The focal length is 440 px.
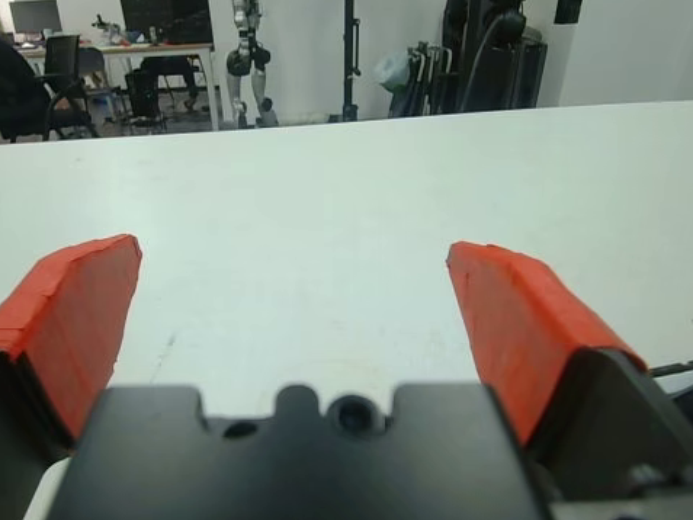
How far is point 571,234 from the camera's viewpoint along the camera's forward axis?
334 mm

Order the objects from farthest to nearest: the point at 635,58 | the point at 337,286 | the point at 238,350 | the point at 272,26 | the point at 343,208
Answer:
the point at 272,26
the point at 635,58
the point at 343,208
the point at 337,286
the point at 238,350

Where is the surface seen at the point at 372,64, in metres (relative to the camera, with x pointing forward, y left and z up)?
(2.956, -0.160, 1.259)

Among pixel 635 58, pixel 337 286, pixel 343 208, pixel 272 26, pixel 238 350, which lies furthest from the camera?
pixel 272 26

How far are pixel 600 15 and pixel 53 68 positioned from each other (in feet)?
9.418

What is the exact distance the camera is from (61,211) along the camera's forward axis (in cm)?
37.0

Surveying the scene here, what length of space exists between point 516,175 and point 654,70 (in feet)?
7.250

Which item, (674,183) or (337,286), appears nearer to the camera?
(337,286)

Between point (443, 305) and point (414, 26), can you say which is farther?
point (414, 26)

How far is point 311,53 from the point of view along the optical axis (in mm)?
2871

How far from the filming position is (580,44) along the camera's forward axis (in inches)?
85.01

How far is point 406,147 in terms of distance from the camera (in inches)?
21.62

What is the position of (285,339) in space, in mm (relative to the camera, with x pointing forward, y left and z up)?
(219, 31, -40)

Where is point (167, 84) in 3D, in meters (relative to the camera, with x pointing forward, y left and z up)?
(3.610, 1.492, 1.464)

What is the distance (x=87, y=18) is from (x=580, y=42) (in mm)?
3729

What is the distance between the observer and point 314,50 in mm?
2868

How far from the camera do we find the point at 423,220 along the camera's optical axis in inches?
14.01

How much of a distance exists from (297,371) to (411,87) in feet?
9.259

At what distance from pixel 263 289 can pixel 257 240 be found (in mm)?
71

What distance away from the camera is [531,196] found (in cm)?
40.1

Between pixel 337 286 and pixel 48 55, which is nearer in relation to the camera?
pixel 337 286

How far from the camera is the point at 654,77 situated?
215.8 cm

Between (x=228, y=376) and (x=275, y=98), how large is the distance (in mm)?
3054
